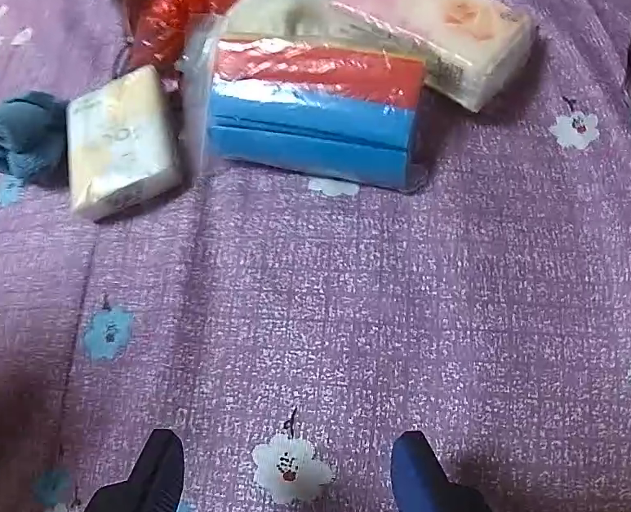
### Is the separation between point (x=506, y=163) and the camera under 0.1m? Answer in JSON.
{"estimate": false}

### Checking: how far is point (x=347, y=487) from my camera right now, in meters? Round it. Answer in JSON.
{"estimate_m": 0.15}

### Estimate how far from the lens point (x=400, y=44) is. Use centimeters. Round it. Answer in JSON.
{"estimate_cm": 18}

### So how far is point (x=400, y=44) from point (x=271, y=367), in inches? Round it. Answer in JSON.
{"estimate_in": 5}

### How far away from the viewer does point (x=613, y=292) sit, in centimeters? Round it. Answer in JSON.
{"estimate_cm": 15}

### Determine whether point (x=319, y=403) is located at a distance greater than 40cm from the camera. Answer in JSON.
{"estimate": false}

